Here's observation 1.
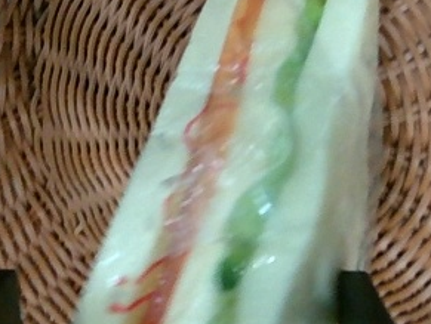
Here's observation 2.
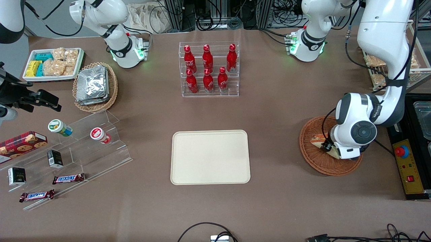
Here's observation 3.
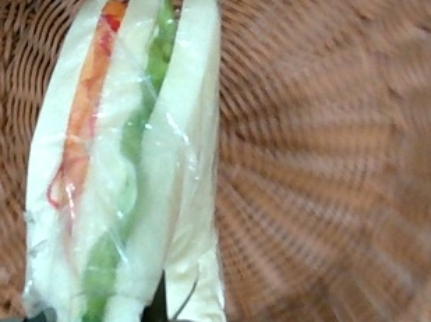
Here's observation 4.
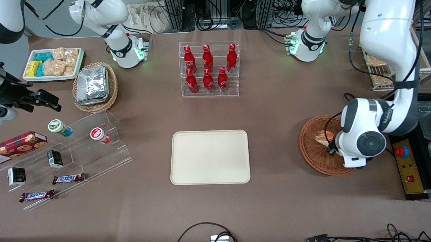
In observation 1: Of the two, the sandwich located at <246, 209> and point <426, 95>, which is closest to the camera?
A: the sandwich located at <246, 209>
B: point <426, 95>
A
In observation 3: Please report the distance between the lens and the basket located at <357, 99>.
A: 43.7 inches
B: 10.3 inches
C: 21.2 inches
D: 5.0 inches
B
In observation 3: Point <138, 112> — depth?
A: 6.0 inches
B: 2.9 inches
A
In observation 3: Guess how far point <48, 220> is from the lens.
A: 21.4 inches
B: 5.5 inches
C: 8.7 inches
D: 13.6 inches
B
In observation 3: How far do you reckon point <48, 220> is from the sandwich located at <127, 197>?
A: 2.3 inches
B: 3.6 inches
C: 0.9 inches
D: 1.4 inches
C
